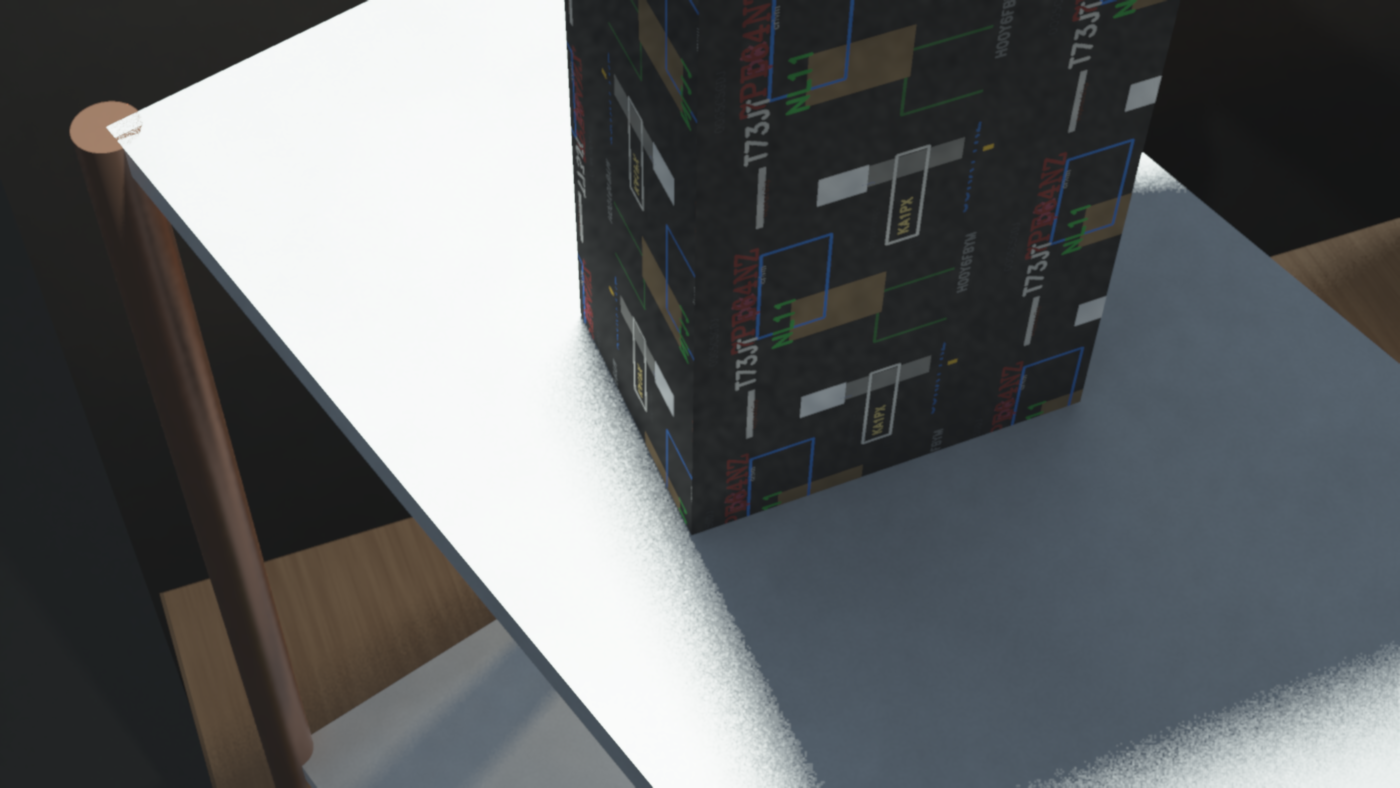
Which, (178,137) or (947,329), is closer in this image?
(947,329)

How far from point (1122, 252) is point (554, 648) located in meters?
0.156

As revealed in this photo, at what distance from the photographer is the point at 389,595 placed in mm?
1119

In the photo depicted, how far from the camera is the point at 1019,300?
406 mm

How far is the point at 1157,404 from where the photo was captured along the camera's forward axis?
1.458ft

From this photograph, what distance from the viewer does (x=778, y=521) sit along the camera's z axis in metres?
0.426

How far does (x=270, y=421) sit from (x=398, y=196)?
72.3 centimetres

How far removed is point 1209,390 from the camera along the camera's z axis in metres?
0.447

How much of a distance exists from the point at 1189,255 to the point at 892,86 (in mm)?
148

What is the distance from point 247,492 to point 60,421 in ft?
2.565

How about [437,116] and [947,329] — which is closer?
[947,329]

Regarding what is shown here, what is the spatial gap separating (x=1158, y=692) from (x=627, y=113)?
14.7 cm

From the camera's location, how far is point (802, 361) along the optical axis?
392 millimetres

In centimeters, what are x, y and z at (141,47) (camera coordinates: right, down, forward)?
(-24.6, -15.3, 95.0)

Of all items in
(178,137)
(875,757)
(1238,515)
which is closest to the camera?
(875,757)

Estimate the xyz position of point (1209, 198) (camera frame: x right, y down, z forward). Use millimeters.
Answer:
(319, -122, 1349)

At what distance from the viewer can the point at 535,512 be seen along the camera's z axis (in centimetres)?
42.6

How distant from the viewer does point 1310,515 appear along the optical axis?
0.428 m

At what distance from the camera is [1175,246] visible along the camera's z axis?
0.471 meters

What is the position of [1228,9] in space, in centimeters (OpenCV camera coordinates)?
(29.7, -21.6, 121.2)

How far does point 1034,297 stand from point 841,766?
9.5 centimetres

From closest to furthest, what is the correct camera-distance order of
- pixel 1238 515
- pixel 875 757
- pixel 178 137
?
pixel 875 757
pixel 1238 515
pixel 178 137
